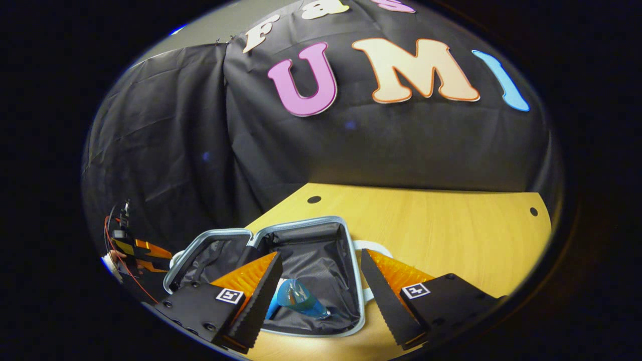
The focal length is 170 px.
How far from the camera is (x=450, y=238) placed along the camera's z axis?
0.290 meters

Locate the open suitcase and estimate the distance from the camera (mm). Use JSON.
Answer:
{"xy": [346, 250], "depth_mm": 302}

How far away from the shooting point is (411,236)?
350 mm

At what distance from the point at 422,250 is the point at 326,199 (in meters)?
0.413

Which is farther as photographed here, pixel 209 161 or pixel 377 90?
pixel 209 161

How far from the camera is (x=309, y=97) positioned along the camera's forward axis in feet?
1.731

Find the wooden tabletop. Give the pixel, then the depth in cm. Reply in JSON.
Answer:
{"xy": [441, 230], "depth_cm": 32.5}

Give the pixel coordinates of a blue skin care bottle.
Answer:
[300,300]

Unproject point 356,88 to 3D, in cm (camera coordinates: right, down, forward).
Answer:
(11.7, -36.7, 44.0)

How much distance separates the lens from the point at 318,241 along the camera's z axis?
38.9 centimetres

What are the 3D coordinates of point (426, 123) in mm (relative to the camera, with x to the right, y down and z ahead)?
(324, -216, 387)

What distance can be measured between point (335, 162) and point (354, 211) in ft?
0.793

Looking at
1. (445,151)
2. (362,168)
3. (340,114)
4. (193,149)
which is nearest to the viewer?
(445,151)

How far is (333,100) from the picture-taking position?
494 mm

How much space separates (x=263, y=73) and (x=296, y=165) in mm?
564

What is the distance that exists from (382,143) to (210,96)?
3.385 ft

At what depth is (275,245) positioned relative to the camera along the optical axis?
39.4cm

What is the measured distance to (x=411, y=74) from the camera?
329mm

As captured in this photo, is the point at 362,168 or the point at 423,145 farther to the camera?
the point at 362,168

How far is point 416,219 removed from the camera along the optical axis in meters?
0.398
